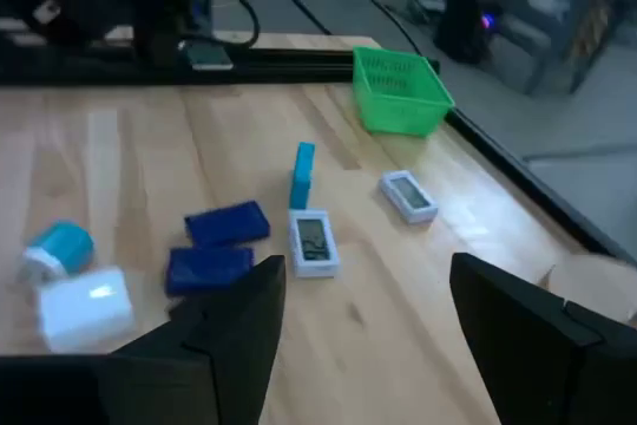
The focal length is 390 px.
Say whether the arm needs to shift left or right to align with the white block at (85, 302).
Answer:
left
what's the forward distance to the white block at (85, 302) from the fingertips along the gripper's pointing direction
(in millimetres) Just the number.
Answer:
97
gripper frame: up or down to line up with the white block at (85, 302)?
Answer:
down
